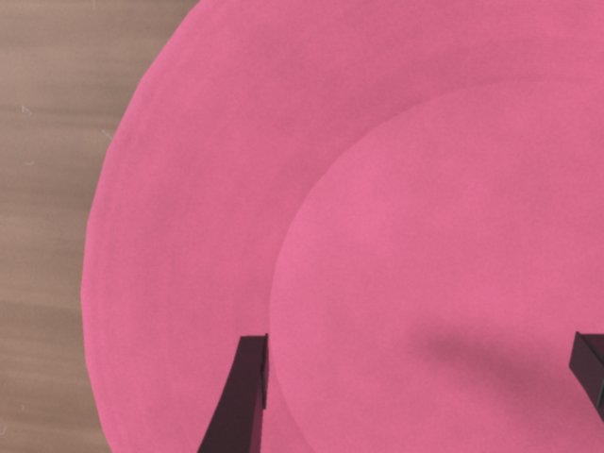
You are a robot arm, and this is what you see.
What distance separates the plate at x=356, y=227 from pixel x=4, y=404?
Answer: About 142mm apart.
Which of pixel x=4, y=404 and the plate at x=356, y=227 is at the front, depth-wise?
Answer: The plate at x=356, y=227, I think.
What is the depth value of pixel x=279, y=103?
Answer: The camera is 158mm from pixel x=279, y=103.
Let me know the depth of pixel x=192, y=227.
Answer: Around 168mm.
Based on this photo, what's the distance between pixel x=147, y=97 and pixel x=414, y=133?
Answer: Just about 73mm.
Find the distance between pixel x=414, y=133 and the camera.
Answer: Its depth is about 160mm.
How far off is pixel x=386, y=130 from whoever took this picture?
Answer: Roughly 161mm.
